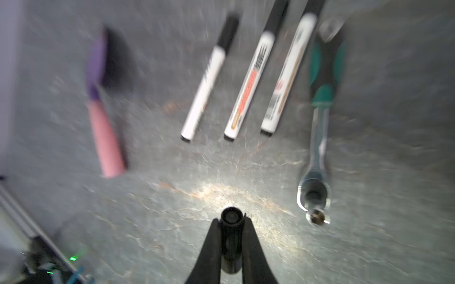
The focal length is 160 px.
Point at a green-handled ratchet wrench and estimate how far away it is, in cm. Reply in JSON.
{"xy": [327, 54], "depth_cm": 13.3}
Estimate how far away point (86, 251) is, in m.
0.286
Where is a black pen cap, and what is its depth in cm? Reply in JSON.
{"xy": [231, 25], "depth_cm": 16.8}
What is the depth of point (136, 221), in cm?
23.8
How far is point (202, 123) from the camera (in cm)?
19.1
